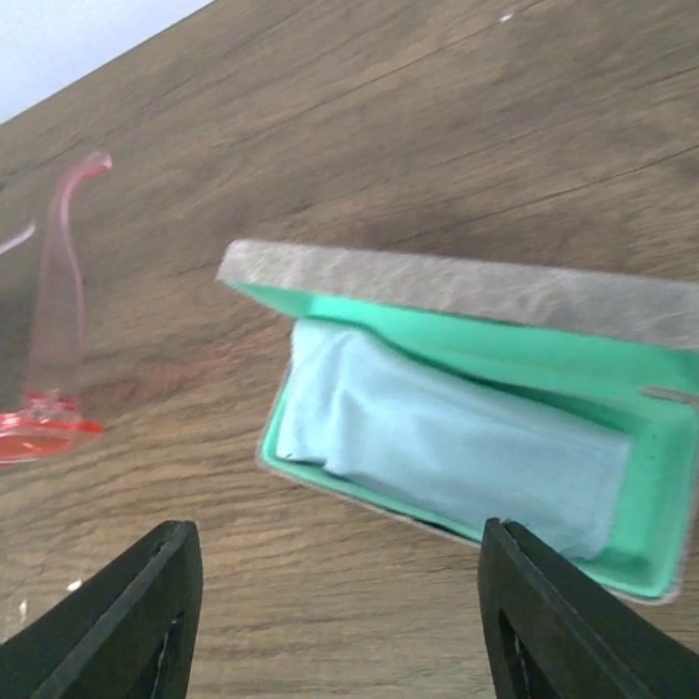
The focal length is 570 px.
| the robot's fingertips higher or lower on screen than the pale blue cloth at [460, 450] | lower |
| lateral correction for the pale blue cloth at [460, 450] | right |
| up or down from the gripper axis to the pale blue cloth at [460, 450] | down |
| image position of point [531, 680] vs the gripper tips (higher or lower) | lower |
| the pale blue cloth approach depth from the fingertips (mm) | 111 |
